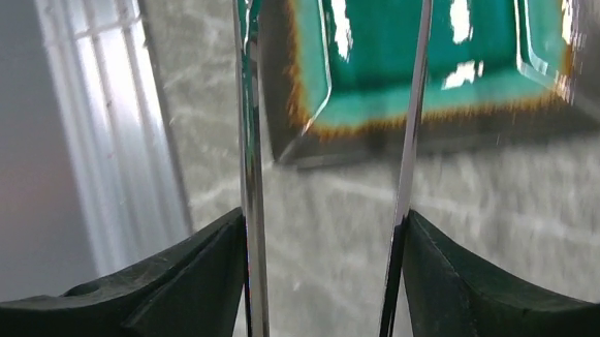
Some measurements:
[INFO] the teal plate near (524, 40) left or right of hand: right
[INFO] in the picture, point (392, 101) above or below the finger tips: above
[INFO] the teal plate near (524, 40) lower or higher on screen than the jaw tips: higher
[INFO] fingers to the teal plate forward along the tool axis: 13.0 centimeters
